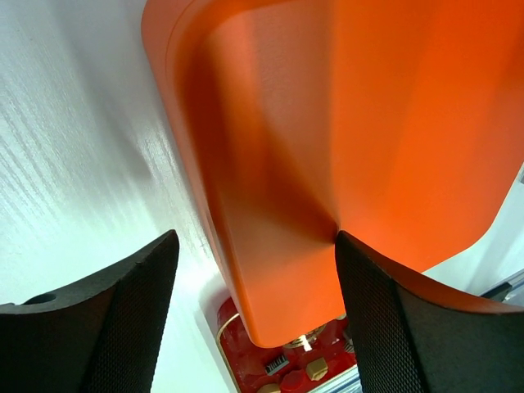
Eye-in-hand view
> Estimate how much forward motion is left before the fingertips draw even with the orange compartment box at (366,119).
1.2 centimetres
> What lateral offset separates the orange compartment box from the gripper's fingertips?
4.0 centimetres to the right
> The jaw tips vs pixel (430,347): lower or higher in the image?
higher
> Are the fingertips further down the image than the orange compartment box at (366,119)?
yes
